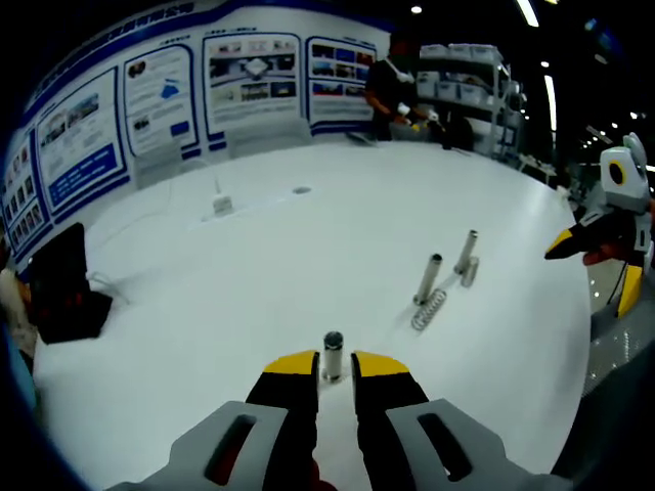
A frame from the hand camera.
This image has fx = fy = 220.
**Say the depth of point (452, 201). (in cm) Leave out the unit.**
43.0

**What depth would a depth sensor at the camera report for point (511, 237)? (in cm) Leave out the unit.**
30.9

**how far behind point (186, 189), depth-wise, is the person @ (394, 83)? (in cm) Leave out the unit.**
56.3

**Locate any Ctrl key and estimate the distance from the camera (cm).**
Ctrl key not visible.

